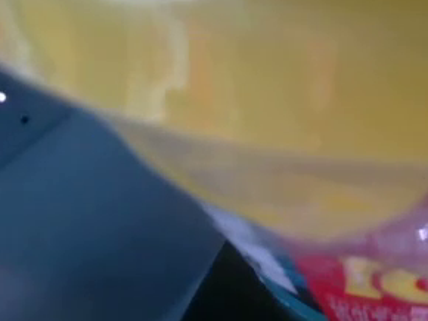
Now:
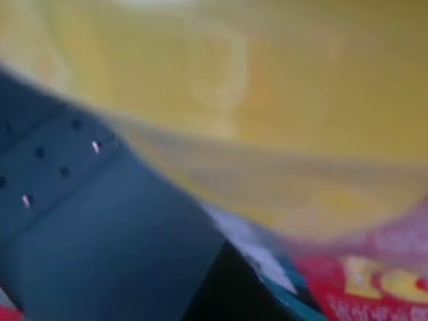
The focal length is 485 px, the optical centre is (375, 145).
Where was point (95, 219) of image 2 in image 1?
[57, 167]
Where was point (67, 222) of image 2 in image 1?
[28, 170]
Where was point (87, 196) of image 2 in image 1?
[49, 145]
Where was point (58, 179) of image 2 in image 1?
[18, 127]
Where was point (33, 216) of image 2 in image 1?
out of view
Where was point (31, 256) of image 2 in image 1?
out of view
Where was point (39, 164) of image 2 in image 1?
out of view
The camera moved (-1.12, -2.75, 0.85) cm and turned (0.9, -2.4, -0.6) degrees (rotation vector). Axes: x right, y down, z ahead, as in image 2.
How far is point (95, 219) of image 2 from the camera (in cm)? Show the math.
Match in image 1: (57, 167)
Lens distortion: small
Without the rotation = (57, 167) rotated by (-0.9, 2.4, 0.6) degrees = (85, 171)
Shift in y = 171 - 219 = -48 px
Pixels from centre = 171 - 145 = 26 px
Depth = (focal length * move down - pixels from centre * move ahead) / shift = (485 * (-2.75) - 26 * 0.85) / (-48) = (-1333.75 - 22.1) / (-48) = -1355.85 / (-48) = 28.2 cm
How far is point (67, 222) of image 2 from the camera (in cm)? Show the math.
Match in image 1: (28, 170)
Lens distortion: small
Without the rotation = (28, 170) rotated by (-0.9, 2.4, 0.6) degrees = (57, 173)
Shift in y = 173 - 222 = -49 px
Pixels from centre = 173 - 145 = 28 px
Depth = (focal length * move down - pixels from centre * move ahead) / shift = (485 * (-2.75) - 28 * 0.85) / (-49) = (-1333.75 - 23.8) / (-49) = -1357.55 / (-49) = 27.7 cm
